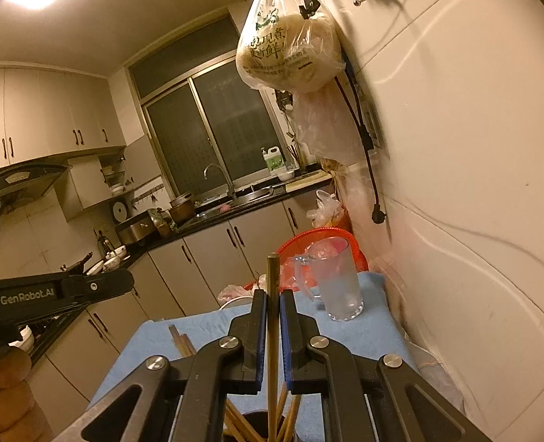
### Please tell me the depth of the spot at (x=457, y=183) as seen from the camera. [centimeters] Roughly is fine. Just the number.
23

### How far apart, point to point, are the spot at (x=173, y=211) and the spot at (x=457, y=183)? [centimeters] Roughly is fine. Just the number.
197

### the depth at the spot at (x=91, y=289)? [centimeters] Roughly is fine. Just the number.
12

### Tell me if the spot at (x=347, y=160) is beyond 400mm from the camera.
yes

